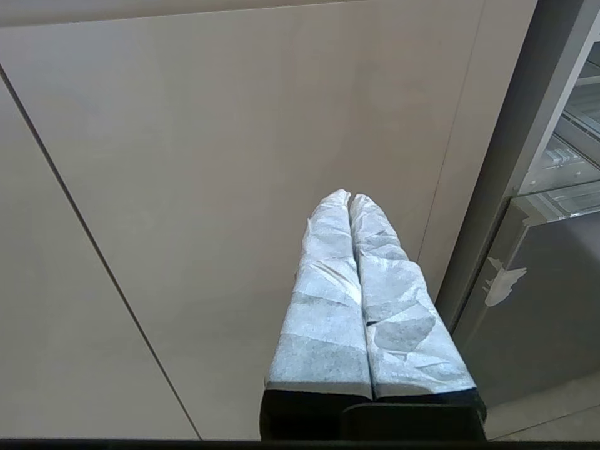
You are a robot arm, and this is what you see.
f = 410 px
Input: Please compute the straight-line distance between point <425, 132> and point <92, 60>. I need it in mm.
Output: Roughly 312 mm.
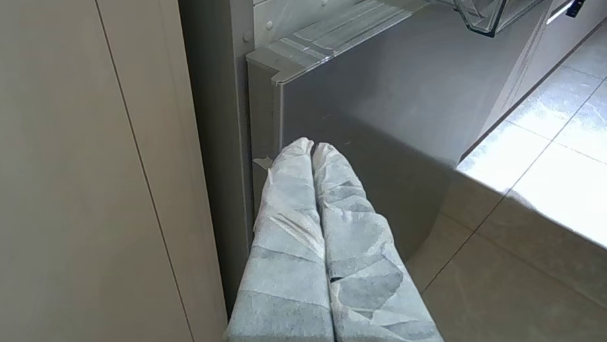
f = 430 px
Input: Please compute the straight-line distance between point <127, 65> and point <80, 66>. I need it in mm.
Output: Roughly 36 mm.
